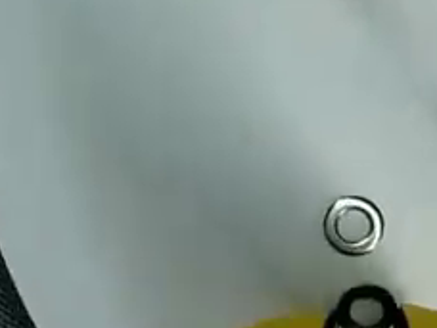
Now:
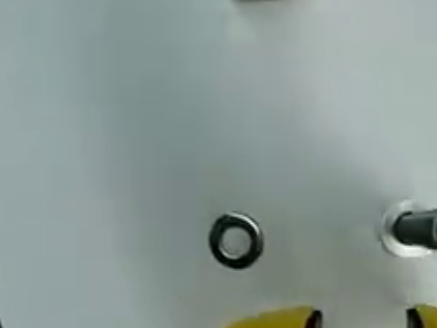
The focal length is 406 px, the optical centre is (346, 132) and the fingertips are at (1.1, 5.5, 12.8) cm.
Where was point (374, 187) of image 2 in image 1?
out of view
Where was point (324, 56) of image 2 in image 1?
[417, 34]
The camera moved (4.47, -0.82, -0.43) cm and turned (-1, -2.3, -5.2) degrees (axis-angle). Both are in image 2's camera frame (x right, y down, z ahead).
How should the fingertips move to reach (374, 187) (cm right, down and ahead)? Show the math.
In image 1: out of view, so can't triangulate
Estimated depth ≈ 14.0 cm
Right of the camera = (x - centre x) × depth / focal length = (374 - 346) × 14.0 / 406 = 1.0 cm
Down from the camera = (y - centre y) × depth / focal length = (187 - 132) × 14.0 / 406 = 1.9 cm
Offset = (right, down, depth) - fingertips = (1.0, 1.9, 14.0) - (1.1, 5.5, 12.8) = (-0.1, -3.6, 1.2) cm
If I closed now, would that point be between the fingertips? no
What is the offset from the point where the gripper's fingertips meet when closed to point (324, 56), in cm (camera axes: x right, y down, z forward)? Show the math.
In image 1: (417, 34)
Lens distortion: small
Corrected for the turn = (417, 34) rotated by (1, 2.3, 5.2) degrees = (443, 33)
Disparity in x = 443 - 324 = 119 px
Pixels from centre = 443 - 346 = 97 px
Depth = (focal length × move right - pixels from centre × move ahead) / disparity = (406 × 4.47 - 97 × (-0.43)) / 119 = (1814.82 - (-41.71)) / 119 = 1856.53 / 119 = 15.6 cm
Right of the camera = (x - centre x) × depth / focal length = (324 - 346) × 15.6 / 406 = -0.8 cm
Down from the camera = (y - centre y) × depth / focal length = (56 - 132) × 15.6 / 406 = -2.9 cm
Offset = (right, down, depth) - fingertips = (-0.8, -2.9, 15.6) - (1.1, 5.5, 12.8) = (-1.9, -8.4, 2.8) cm
If I closed now, would that point be between the fingertips? no
